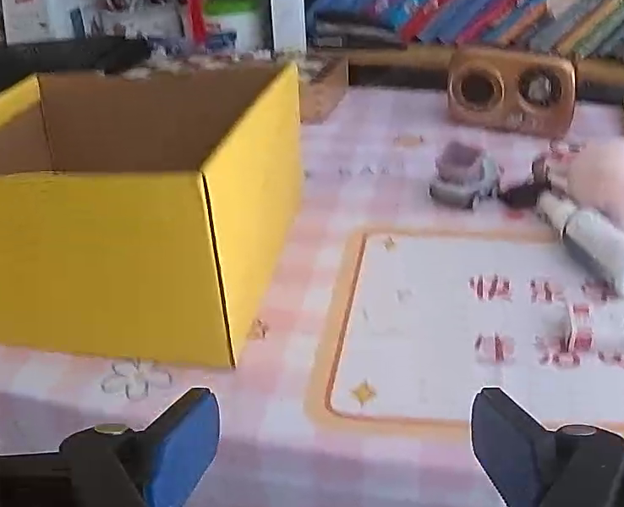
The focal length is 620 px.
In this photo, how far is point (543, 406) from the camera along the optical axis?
31.2 centimetres

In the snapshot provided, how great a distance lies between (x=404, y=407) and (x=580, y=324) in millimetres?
131

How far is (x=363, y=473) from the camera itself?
11.71 inches

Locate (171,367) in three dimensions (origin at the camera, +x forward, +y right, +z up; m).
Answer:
(0.353, -0.081, -0.065)

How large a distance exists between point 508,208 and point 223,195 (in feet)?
0.90

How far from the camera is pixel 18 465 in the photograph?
0.09 meters

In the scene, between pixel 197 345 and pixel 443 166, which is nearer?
pixel 197 345

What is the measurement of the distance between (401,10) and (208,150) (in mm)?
456

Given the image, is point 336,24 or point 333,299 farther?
point 336,24

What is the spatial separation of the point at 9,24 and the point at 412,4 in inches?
27.69

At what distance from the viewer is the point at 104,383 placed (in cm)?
34.5

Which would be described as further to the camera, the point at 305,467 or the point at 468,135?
the point at 468,135

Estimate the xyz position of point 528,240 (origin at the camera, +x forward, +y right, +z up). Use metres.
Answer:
(0.456, 0.162, 0.009)

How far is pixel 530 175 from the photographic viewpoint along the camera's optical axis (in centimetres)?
55.8

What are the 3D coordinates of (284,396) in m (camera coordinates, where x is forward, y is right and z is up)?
(0.332, -0.015, -0.076)

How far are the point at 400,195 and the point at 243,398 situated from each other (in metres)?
0.26

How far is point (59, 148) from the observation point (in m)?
0.54

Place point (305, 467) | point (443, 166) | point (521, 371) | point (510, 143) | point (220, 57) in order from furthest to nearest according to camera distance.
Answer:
point (220, 57) > point (510, 143) > point (443, 166) > point (521, 371) > point (305, 467)

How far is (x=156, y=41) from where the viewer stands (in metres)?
0.97

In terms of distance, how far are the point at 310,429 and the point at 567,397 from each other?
139 millimetres

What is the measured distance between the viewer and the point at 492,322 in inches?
14.81

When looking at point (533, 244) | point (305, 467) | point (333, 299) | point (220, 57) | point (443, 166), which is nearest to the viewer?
point (305, 467)

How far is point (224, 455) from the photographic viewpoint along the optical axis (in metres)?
0.31
